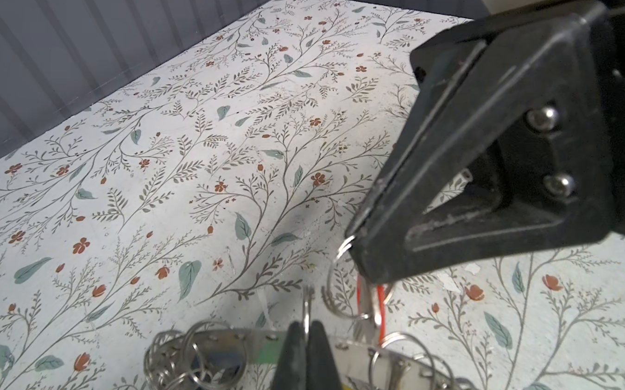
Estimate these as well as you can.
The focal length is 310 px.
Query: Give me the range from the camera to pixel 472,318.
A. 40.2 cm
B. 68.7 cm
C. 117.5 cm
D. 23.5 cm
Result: D
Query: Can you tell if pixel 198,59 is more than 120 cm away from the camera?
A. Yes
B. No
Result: B
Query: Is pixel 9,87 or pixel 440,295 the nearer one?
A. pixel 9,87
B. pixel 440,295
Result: B
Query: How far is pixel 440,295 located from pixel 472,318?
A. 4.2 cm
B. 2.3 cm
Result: B
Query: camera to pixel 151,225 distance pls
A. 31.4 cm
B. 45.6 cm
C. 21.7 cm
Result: A
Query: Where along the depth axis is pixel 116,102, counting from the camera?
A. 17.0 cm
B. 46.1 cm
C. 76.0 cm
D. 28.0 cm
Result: B
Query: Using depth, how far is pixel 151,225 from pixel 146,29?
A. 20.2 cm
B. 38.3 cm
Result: B
